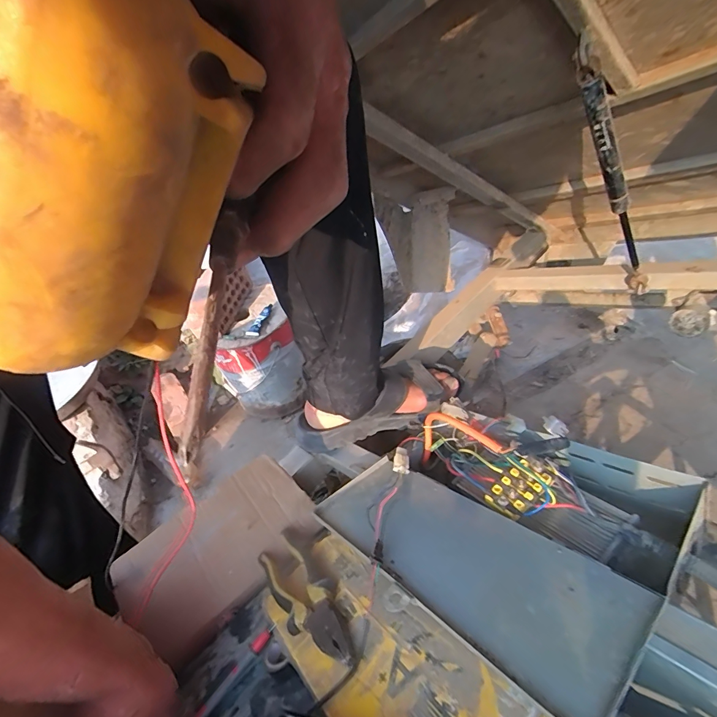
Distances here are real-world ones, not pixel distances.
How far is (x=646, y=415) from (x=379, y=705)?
49.94 inches

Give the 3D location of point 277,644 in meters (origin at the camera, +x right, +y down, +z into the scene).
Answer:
(-0.084, 0.298, 0.405)

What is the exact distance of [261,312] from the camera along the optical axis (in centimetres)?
107.7

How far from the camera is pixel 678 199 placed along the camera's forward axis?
32.16 inches

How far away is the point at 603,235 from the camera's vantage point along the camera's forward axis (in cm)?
94.9

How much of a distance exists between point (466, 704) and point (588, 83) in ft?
1.937

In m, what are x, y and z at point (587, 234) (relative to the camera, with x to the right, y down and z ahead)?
(0.584, -0.317, 0.990)

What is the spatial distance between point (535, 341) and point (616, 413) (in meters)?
0.373

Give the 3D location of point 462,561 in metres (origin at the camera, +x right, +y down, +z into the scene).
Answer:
(0.097, 0.189, 0.362)

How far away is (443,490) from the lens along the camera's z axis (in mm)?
451

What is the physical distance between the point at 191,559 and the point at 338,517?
0.216 metres

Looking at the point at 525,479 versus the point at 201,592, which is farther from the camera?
the point at 201,592

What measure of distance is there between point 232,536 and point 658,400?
1372 mm

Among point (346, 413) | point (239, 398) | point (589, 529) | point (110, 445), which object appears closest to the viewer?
point (589, 529)

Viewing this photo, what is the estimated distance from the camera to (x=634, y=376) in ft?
4.316

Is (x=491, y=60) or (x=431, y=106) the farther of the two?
(x=431, y=106)

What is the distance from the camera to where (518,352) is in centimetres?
142.3

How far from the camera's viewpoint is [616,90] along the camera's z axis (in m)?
0.499

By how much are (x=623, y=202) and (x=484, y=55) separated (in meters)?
0.266

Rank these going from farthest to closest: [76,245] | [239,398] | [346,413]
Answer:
[239,398] > [346,413] > [76,245]

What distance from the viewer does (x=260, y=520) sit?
516 millimetres

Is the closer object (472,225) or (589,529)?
(589,529)

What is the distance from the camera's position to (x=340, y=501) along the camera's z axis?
46.4 cm
